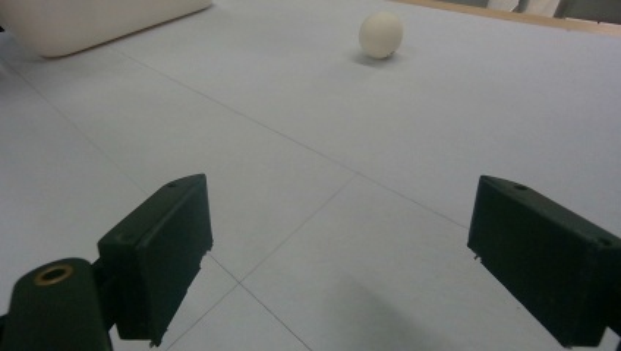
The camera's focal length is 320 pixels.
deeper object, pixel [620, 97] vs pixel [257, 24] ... Pixel [257, 24]
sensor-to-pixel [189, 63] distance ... 32.2cm
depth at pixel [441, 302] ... 13.4cm
